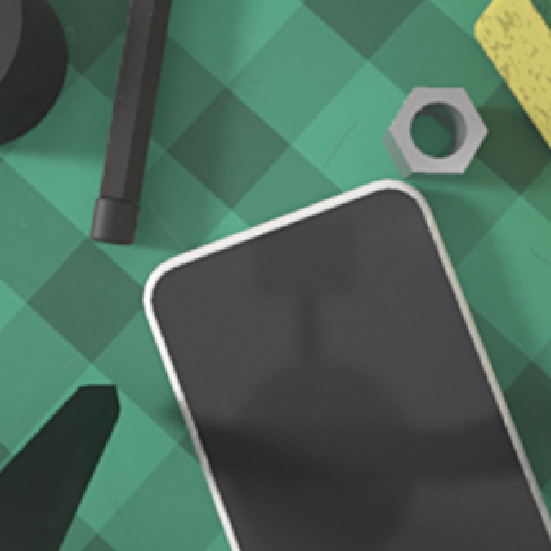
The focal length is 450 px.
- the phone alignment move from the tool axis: 0.1 cm to the right; 0.3 cm up
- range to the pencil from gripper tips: 8.5 cm
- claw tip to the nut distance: 7.1 cm
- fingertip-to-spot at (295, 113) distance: 7.0 cm
